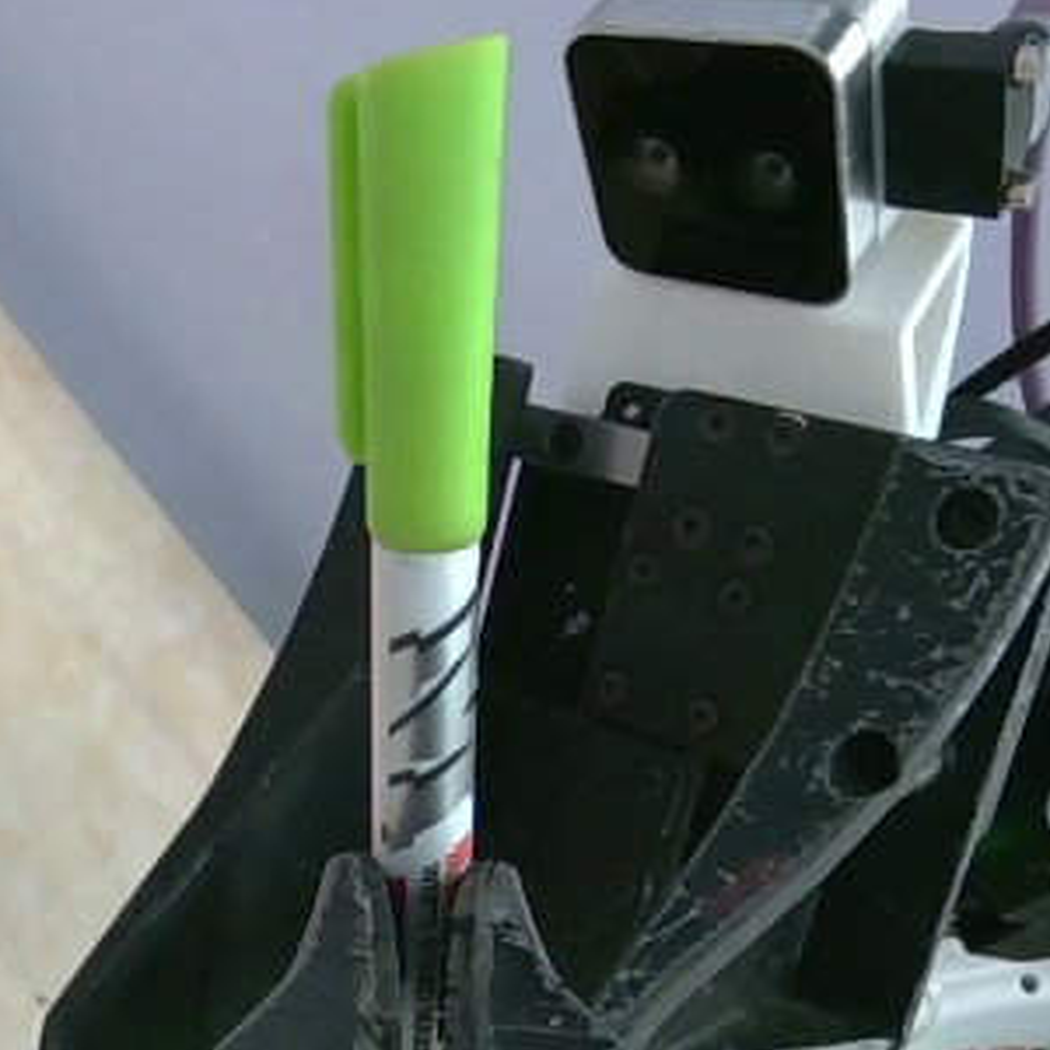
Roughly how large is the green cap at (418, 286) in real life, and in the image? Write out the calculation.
Physical size ≈ 4.0 cm
Opposite edges: (418, 54), (418, 551)
Size in the image = 551 − 54 = 497 px
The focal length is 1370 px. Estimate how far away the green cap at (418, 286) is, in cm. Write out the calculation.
Depth = focal length × physical size / size in the image = 1370 × 4.0 / 497 = 11.0 cm
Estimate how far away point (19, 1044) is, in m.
0.445
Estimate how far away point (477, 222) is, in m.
0.110
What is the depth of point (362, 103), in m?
0.108
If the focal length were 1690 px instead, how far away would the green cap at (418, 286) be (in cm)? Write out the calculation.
Depth = focal length × physical size / size in the image = 1690 × 4.0 / 497 = 13.6 cm
